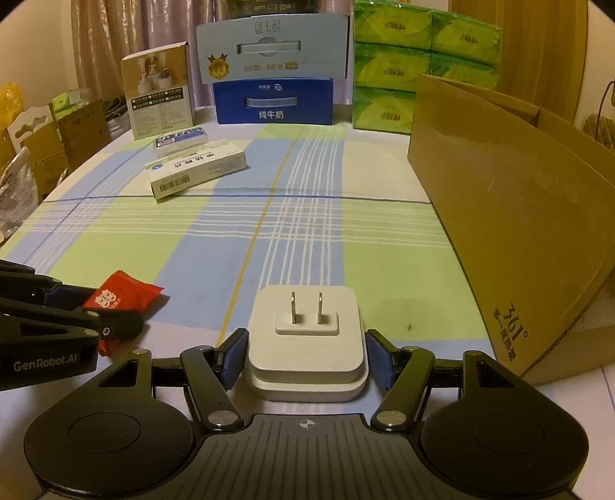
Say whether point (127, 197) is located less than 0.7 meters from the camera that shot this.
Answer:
yes
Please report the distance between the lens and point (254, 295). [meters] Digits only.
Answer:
0.195
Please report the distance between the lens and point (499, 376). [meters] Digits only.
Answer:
0.068
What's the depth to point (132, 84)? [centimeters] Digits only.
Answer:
39.2
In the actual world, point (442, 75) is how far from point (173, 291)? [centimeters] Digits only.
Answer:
49.7
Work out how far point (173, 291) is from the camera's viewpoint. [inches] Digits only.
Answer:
7.8
